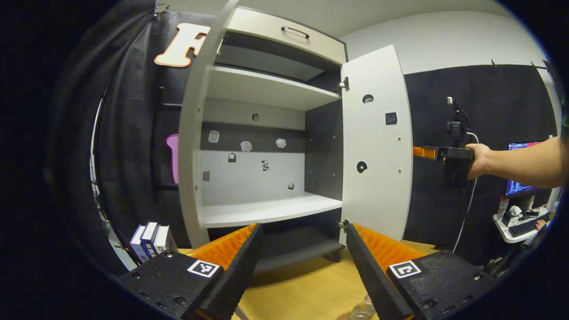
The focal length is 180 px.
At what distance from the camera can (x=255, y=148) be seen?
28.31 inches

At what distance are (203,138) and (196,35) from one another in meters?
0.592

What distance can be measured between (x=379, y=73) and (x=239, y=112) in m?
0.553

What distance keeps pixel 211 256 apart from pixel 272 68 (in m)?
0.805

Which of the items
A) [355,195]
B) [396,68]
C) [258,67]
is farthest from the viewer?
[258,67]

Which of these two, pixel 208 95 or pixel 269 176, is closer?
pixel 208 95

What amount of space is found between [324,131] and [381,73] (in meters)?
0.354

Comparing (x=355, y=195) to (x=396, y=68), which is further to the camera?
(x=355, y=195)

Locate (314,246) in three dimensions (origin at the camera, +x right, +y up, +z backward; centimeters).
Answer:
(10.0, -37.0, -58.1)

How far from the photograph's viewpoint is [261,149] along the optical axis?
73.2 cm

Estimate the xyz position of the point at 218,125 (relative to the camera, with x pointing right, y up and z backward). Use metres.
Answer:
(-0.260, 0.146, -0.646)

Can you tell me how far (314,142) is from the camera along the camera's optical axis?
774mm

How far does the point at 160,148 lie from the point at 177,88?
287mm

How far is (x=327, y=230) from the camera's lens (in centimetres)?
67.6

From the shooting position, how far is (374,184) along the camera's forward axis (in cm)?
48.1

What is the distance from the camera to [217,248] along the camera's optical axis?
104 millimetres

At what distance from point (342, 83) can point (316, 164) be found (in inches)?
15.83

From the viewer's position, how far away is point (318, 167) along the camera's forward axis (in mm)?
743

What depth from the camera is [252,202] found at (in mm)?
626

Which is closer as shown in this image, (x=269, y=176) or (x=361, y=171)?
(x=361, y=171)

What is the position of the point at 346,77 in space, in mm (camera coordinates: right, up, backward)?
(231, 358, -572)

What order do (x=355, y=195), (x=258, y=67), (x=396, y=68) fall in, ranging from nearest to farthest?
(x=396, y=68)
(x=355, y=195)
(x=258, y=67)

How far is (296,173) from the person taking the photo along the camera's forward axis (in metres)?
0.811
